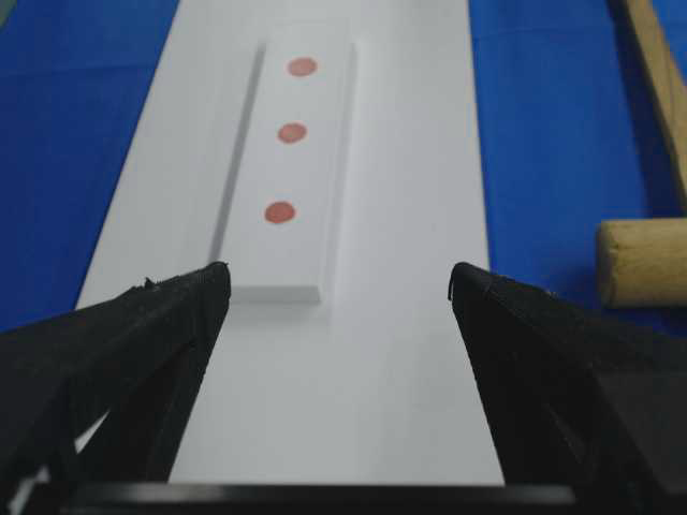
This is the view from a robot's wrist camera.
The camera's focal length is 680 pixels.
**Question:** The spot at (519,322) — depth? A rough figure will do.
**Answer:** The spot at (519,322) sits about 12 cm away.

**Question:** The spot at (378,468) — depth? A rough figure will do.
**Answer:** 30 cm or so.

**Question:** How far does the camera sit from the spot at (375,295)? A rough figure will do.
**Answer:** It's roughly 35 cm from the lens.

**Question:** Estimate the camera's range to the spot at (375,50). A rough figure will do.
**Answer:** Close to 47 cm.

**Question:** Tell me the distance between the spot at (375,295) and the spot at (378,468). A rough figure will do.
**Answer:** Estimated: 9 cm.

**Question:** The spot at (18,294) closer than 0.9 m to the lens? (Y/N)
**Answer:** Y

